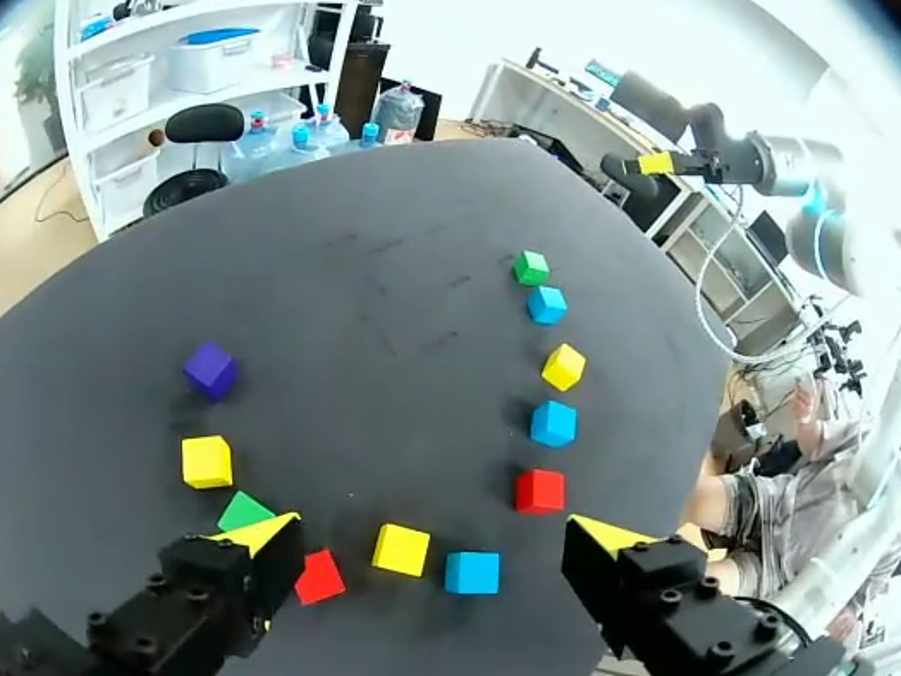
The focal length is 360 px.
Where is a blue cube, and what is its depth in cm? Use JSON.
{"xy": [556, 418], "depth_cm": 30.5}
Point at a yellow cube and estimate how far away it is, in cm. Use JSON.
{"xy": [403, 547], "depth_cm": 22.1}
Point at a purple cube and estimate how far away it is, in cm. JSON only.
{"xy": [212, 370], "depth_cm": 23.6}
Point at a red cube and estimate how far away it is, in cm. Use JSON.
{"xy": [540, 487], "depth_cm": 27.0}
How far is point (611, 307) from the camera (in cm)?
46.7
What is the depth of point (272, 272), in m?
0.33
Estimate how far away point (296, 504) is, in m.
0.24
